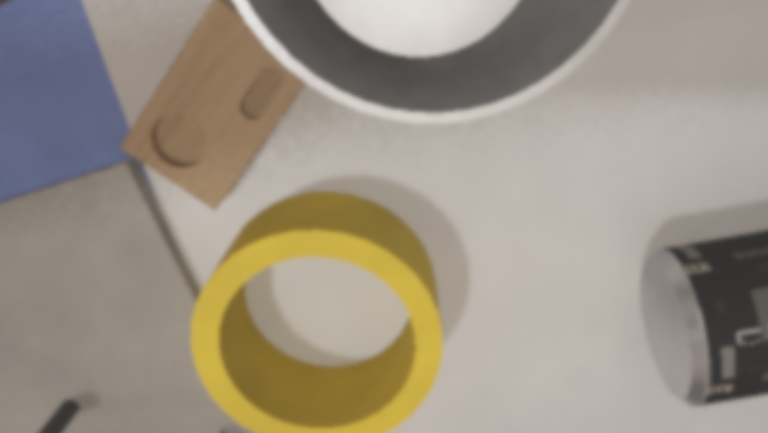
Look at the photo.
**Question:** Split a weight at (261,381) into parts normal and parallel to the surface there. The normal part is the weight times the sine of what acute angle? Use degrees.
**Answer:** 0°

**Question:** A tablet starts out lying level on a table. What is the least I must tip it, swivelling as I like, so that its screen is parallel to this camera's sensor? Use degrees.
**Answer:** 19°

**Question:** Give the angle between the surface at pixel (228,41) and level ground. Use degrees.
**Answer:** 0°

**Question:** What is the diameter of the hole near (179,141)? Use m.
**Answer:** 0.021 metres

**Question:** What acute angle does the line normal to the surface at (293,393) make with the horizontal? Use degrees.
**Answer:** 0°

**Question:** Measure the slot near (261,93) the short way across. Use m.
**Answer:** 0.009 metres

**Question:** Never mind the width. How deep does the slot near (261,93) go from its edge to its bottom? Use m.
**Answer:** 0.007 metres

